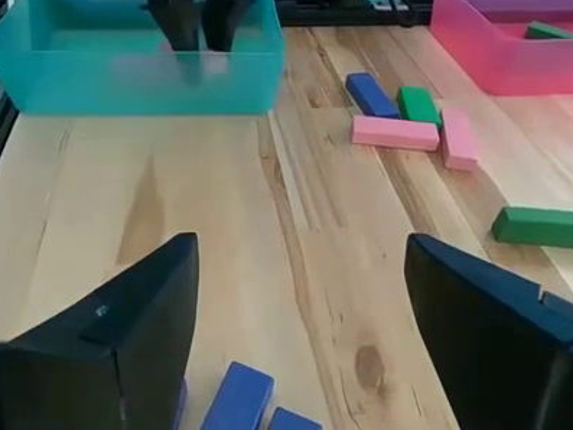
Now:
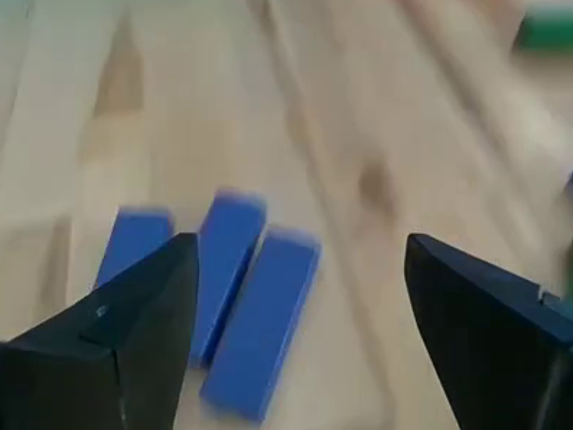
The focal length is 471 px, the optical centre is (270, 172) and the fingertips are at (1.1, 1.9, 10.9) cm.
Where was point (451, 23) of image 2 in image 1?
[437, 201]
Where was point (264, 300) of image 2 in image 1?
out of view
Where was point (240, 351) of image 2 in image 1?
out of view
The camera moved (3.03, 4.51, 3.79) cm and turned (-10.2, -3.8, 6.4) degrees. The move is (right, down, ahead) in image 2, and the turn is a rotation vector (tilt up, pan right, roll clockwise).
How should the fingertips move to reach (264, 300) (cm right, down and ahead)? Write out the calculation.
Match in image 1: out of view, so can't triangulate
Depth by eye ≈ 19.0 cm
Right of the camera = (x − centre x) × depth ÷ focal length = (264 − 270) × 19.0 ÷ 471 = -0.2 cm
Down from the camera = (y − centre y) × depth ÷ focal length = (300 − 172) × 19.0 ÷ 471 = 5.2 cm
From the fingertips = (right, down, depth) − fingertips = (-0.2, 5.2, 19.0) − (1.1, 1.9, 10.9) = (-1.3, 3.3, 8.1) cm
Would the fingertips close on that exact spot? no
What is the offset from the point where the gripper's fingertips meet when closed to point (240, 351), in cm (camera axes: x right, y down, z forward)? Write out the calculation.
Match in image 1: out of view, so can't triangulate
Depth by eye ≈ 17.9 cm
Right of the camera = (x − centre x) × depth ÷ focal length = (240 − 270) × 17.9 ÷ 471 = -1.1 cm
Down from the camera = (y − centre y) × depth ÷ focal length = (351 − 172) × 17.9 ÷ 471 = 6.8 cm
From the fingertips = (right, down, depth) − fingertips = (-1.1, 6.8, 17.9) − (1.1, 1.9, 10.9) = (-2.2, 4.9, 7.0) cm
Would the fingertips close on that exact spot? no
